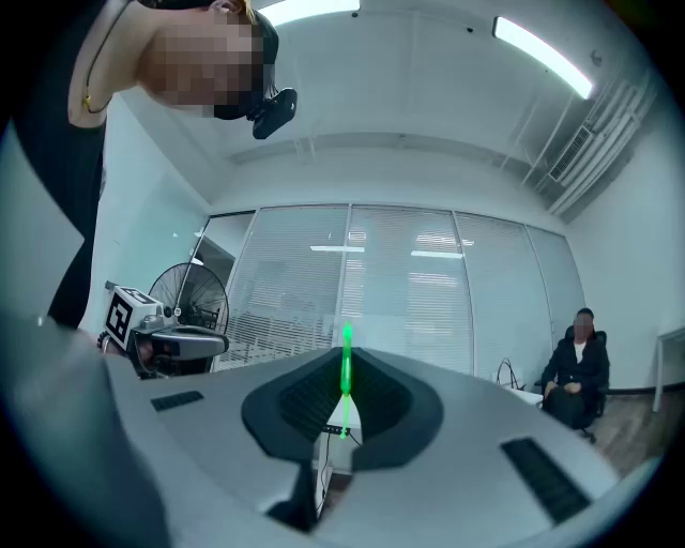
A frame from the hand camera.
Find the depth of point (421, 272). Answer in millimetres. Close to 1272 millimetres.
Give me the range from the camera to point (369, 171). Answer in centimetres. That's 176.4 centimetres.
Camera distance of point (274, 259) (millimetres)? Close to 1415 millimetres.
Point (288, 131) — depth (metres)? Close to 1.653 metres.
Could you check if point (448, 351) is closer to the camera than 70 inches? Yes
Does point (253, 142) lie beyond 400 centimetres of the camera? No
